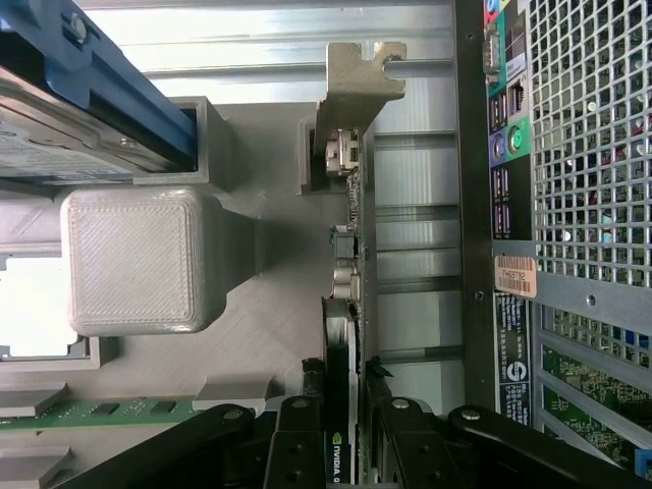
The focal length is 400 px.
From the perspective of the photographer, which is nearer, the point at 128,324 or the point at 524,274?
the point at 128,324

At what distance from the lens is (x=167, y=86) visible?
0.219m

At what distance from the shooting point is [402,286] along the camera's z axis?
225 millimetres

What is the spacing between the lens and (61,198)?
21.0 centimetres

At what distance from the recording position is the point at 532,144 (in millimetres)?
166

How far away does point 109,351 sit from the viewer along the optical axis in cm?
21.0

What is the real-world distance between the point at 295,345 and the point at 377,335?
4.6 centimetres

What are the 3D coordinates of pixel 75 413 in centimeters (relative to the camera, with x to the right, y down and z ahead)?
(-12.6, 8.3, 20.0)

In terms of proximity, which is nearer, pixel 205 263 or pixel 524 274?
pixel 205 263

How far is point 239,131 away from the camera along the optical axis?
0.704ft

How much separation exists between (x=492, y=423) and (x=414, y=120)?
169 mm

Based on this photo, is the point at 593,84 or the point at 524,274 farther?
the point at 524,274

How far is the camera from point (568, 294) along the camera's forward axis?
14.7 centimetres

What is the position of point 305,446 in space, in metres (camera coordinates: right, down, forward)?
(-0.004, 0.041, 0.083)

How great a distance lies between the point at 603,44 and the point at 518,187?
0.066 meters

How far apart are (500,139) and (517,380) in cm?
12.5

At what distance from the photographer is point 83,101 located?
0.096 metres

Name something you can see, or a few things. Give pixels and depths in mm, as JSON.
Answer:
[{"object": "gpu", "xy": [346, 256], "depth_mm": 147}]
